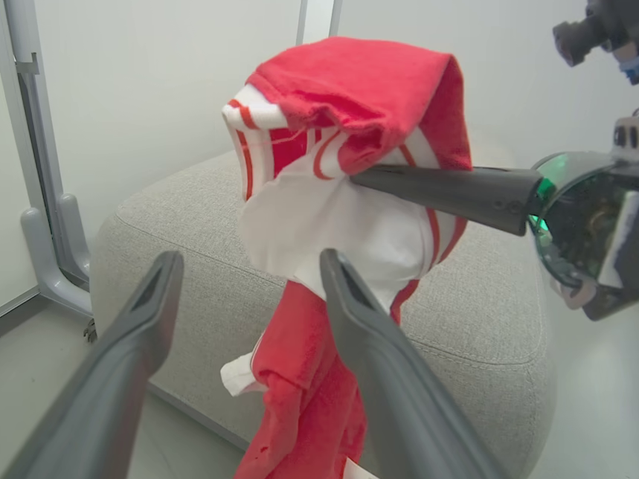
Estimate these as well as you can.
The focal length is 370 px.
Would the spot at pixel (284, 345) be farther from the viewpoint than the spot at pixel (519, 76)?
No
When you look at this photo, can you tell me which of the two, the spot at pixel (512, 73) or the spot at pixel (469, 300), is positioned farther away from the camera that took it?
The spot at pixel (512, 73)
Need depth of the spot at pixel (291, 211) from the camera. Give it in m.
0.158m
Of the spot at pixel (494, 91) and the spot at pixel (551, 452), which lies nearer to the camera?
The spot at pixel (551, 452)
